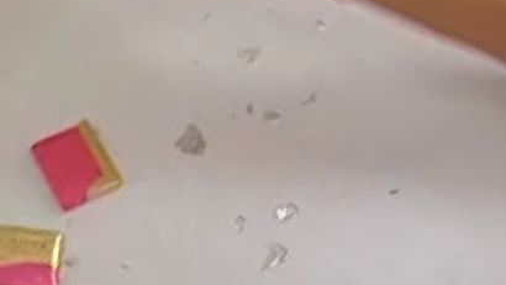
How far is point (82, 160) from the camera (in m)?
0.459
